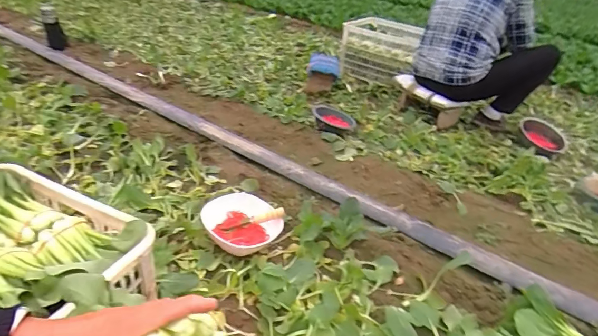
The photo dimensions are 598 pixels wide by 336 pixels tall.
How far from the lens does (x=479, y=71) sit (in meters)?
1.711

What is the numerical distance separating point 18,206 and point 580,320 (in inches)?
49.20

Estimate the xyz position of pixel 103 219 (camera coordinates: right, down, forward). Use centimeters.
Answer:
(-34.8, 9.1, 70.1)

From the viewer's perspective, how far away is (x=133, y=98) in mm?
1796

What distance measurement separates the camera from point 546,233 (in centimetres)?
122.4

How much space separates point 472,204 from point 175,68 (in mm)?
1658

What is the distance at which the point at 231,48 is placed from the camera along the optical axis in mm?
2519

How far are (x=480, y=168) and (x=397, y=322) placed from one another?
0.920 meters

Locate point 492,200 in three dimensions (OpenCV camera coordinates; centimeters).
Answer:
(68.7, 11.5, 140.1)

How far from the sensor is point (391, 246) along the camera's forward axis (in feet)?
3.531

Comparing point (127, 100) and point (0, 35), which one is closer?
point (127, 100)

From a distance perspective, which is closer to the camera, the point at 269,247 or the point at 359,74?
the point at 269,247

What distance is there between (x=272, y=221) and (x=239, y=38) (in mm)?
2005

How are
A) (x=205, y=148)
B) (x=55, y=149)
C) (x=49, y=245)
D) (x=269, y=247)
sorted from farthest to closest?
(x=205, y=148) > (x=55, y=149) > (x=269, y=247) > (x=49, y=245)

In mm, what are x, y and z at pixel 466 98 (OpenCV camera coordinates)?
(776, -322, 1833)

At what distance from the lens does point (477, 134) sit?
5.901 feet

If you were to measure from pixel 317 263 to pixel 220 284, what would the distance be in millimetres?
249

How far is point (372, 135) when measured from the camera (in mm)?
1741

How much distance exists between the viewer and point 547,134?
5.540 ft

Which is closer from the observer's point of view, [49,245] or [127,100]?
[49,245]

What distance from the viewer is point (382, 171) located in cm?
147.3

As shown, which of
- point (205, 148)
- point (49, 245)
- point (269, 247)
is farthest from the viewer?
point (205, 148)

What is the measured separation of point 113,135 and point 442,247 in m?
1.169
